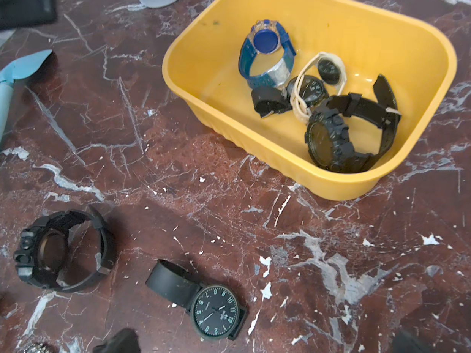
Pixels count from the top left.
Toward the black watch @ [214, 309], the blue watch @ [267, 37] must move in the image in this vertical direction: down.
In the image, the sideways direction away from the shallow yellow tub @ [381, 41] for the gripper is left.
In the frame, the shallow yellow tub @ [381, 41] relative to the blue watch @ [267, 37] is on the right.
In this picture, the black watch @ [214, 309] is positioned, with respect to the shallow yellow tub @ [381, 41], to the left.
